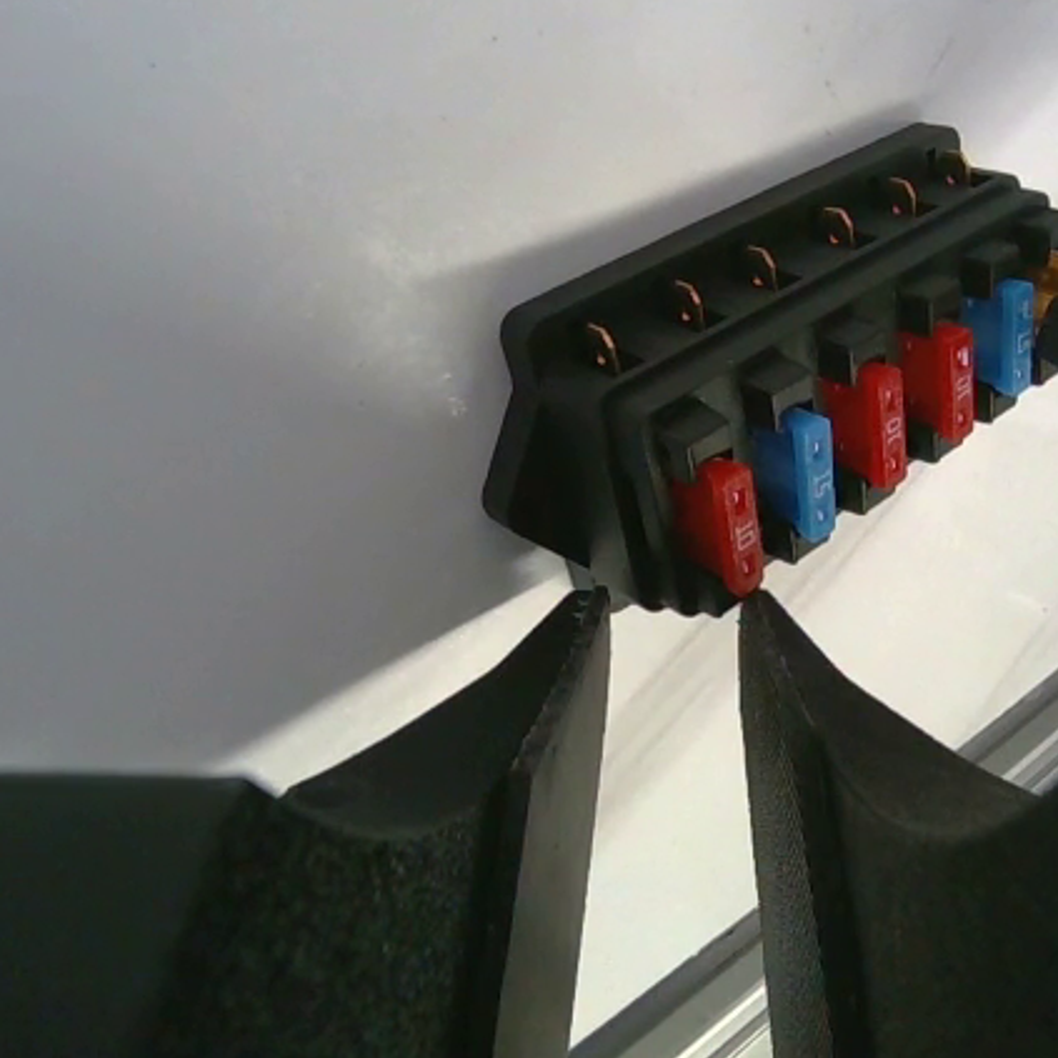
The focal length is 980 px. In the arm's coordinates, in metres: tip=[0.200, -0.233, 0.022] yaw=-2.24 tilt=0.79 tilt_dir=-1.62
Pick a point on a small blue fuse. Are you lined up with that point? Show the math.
Small blue fuse: at (791, 466)
Where the gripper would land, going straight down: (576, 560)
Offset right in the image: about 0.012 m
Offset up in the image: about 0.026 m
Image right, in the arm's axes = (cos(yaw), sin(yaw)) = (cos(-2.24), sin(-2.24)) = (-0.620, -0.784)
Image up, in the arm's axes = (-sin(yaw), cos(yaw)) = (0.784, -0.620)
Move = offset right * image right + offset up * image up = 0.012 * (-0.620, -0.784) + 0.026 * (0.784, -0.620) = (0.013, -0.026) m
New position = tip + move = (0.200, -0.233) + (0.013, -0.026) = (0.213, -0.259) m
Distance to move = sqrt(0.013^2 + (-0.026)^2) = 0.029 m
Lined up (within 0.02 m)? 0.029 >= 0.02, so no
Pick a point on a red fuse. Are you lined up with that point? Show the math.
Red fuse: at (719, 529)
Where the gripper would land, going straight down: (576, 560)
Offset right in the image: about -0.002 m
Offset up in the image: about 0.022 m
Image right, in the arm's axes = (cos(yaw), sin(yaw)) = (cos(-2.24), sin(-2.24)) = (-0.620, -0.784)
Image up, in the arm's axes = (-sin(yaw), cos(yaw)) = (0.784, -0.620)
Move = offset right * image right + offset up * image up = -0.002 * (-0.620, -0.784) + 0.022 * (0.784, -0.620) = (0.018, -0.012) m
New position = tip + move = (0.200, -0.233) + (0.018, -0.012) = (0.218, -0.245) m
Distance to move = sqrt(0.018^2 + (-0.012)^2) = 0.022 m
Lined up (within 0.02 m)? 0.022 >= 0.02, so no
